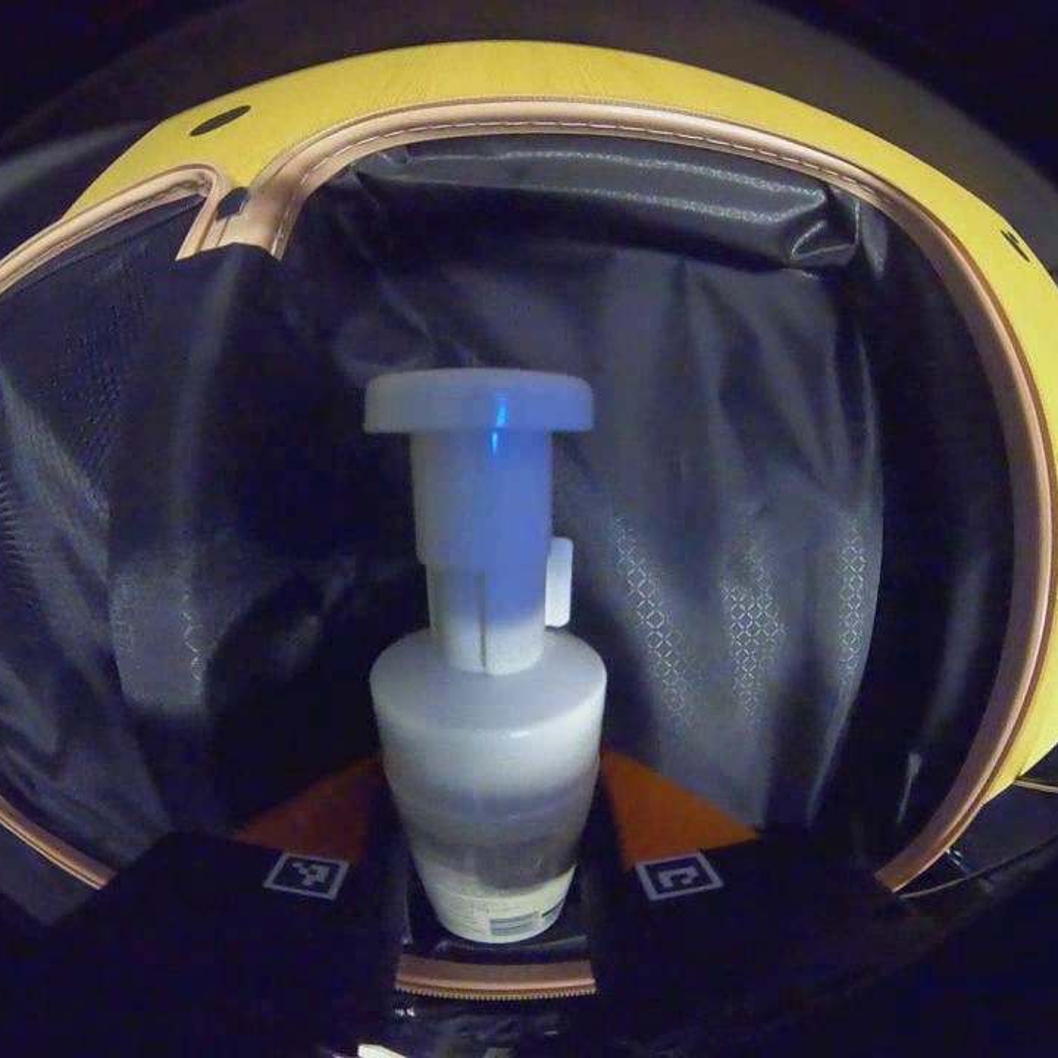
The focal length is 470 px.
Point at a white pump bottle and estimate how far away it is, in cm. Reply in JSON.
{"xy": [485, 691], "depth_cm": 7.5}
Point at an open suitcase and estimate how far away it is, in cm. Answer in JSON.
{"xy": [732, 487], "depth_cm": 12.2}
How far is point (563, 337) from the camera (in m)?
0.12
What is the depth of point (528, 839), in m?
0.07
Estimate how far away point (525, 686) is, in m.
0.08
